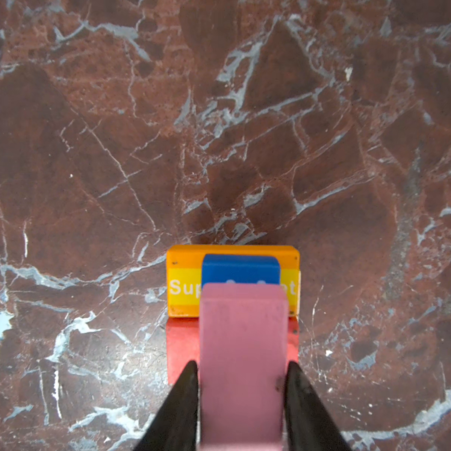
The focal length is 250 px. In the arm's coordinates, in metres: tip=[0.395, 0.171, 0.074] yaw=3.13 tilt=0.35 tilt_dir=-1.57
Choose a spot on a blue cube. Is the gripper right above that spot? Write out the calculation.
Blue cube: at (241, 269)
Going straight down, the gripper lands at: (236, 372)
Error right in the picture ≈ 0.003 m
Error up in the picture ≈ 0.035 m
Picture right, in the arm's axes = (cos(yaw), sin(yaw)) = (cos(3.13), sin(3.13)) = (-1.000, 0.012)
Picture up, in the arm's axes = (-sin(yaw), cos(yaw)) = (-0.012, -1.000)
Move = error right · picture right + error up · picture up = 0.003 · (-1.000, 0.012) + 0.035 · (-0.012, -1.000) = (-0.003, -0.035) m
New position = tip + move = (0.395, 0.171) + (-0.003, -0.035) = (0.392, 0.136) m
Distance to move = √((-0.003)² + (-0.035)²) = 0.035 m
Lined up (within 0.02 m)? 0.035 ≥ 0.02, so no
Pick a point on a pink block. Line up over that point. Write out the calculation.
Pink block: at (243, 351)
Going straight down, the gripper lands at: (236, 372)
Error right in the picture ≈ 0.003 m
Error up in the picture ≈ 0.014 m
Picture right, in the arm's axes = (cos(yaw), sin(yaw)) = (cos(3.13), sin(3.13)) = (-1.000, 0.012)
Picture up, in the arm's axes = (-sin(yaw), cos(yaw)) = (-0.012, -1.000)
Move = error right · picture right + error up · picture up = 0.003 · (-1.000, 0.012) + 0.014 · (-0.012, -1.000) = (-0.003, -0.014) m
New position = tip + move = (0.395, 0.171) + (-0.003, -0.014) = (0.392, 0.157) m
Distance to move = √((-0.003)² + (-0.014)²) = 0.014 m
Lined up before moving (within 0.02 m)? 0.014 < 0.02, so yes
